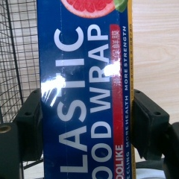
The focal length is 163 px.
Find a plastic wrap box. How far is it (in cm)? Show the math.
Pixel: (87, 92)
Endpoints: (41, 91), (129, 87)
Span in pixels = sqrt((129 - 41)^2 + (91 - 87)^2) = 88 px
Real span: about 4.6 cm
Distance from the camera = focal length * real span / span in pixels = 163 * 4.6 / 88 = 8.5 cm
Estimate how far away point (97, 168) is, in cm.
8.6
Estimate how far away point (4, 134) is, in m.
0.066
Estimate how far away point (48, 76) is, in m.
0.085
